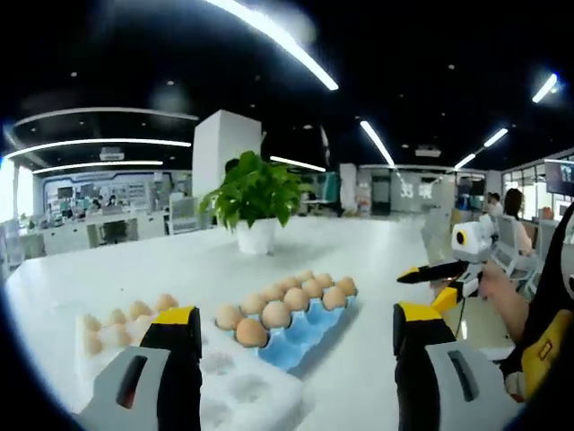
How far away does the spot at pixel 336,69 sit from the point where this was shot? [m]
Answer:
2.05 meters
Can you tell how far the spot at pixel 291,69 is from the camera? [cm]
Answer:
216 centimeters
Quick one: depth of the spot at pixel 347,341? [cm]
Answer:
23 centimeters
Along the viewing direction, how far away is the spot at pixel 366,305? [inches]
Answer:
13 inches
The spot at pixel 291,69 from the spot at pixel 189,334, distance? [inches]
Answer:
120 inches
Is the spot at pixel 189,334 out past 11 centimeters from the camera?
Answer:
nope
